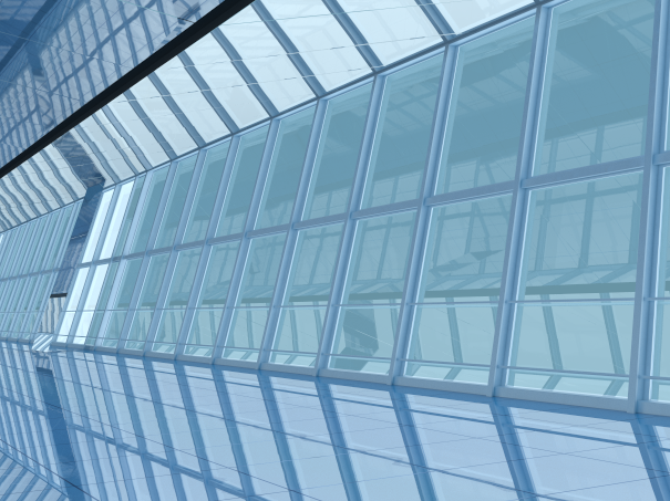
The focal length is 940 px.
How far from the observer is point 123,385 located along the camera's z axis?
13728mm

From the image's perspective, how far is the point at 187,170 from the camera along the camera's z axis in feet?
136

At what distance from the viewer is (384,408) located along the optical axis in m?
9.89

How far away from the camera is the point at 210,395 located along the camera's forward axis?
1186 cm

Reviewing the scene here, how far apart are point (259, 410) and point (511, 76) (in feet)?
136

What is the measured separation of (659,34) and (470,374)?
35284 millimetres

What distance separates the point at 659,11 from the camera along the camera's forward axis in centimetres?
960

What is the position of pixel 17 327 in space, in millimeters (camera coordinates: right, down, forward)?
(-17522, 4053, 54253)

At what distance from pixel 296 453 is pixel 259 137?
34.2m

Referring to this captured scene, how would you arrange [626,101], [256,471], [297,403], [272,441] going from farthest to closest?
1. [626,101]
2. [297,403]
3. [272,441]
4. [256,471]

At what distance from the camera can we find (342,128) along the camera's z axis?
138ft

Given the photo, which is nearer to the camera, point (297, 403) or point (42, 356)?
point (297, 403)

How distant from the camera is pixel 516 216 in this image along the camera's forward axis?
11.0m

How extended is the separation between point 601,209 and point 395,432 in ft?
146

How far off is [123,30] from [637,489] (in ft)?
19.9

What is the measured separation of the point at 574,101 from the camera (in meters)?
50.9

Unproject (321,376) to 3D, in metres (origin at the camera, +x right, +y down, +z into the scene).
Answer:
(-0.20, 1.67, 14.08)

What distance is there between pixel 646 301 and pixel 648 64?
48157 millimetres

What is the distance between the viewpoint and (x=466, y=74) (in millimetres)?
47412

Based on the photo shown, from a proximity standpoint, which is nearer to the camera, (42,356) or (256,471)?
(256,471)

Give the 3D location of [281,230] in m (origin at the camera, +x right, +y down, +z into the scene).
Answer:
(-0.92, -0.37, 16.74)

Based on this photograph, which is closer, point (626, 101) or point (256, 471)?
point (256, 471)

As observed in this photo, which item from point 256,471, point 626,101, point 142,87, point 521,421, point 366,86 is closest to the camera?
point 256,471
